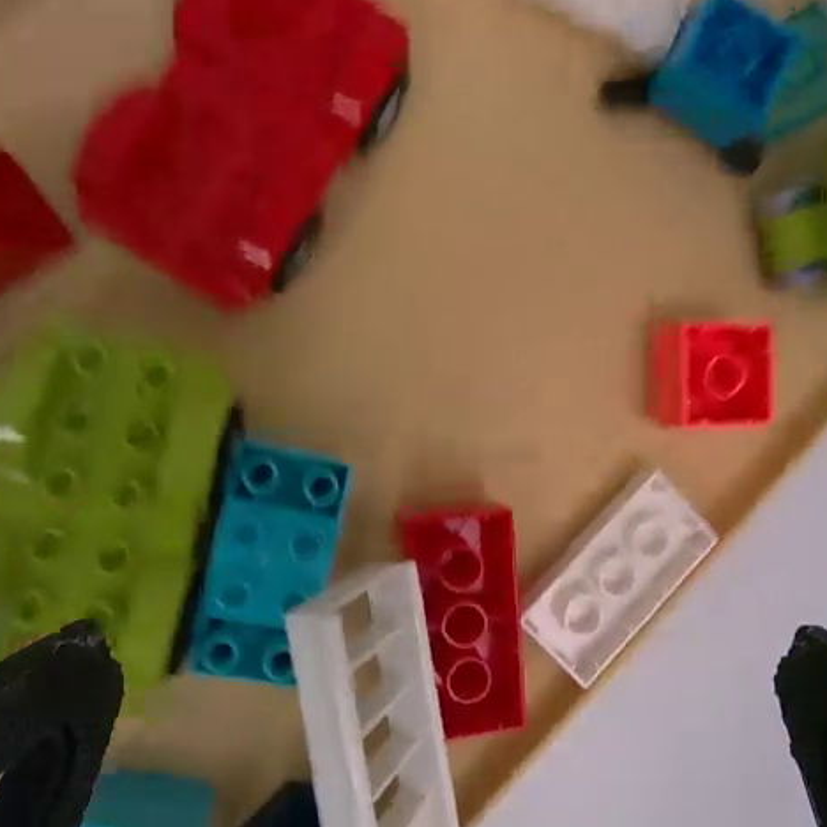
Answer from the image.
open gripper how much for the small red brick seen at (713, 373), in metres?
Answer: 0.039
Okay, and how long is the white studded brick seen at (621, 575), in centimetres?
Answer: 6.5
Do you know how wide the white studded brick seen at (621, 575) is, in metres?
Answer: 0.035
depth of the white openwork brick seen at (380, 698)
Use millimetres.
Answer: 176
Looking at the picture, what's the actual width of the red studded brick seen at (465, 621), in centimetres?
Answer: 2.7
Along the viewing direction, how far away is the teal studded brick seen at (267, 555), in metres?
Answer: 0.189
